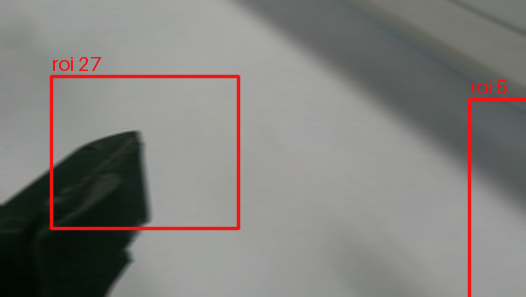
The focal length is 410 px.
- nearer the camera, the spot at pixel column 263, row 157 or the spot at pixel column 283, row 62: spot at pixel column 263, row 157
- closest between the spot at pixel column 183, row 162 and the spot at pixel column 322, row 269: spot at pixel column 322, row 269
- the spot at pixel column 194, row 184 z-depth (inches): 8
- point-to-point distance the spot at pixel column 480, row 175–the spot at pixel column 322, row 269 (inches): 3
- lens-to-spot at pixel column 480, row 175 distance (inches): 7
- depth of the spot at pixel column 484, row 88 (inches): 8
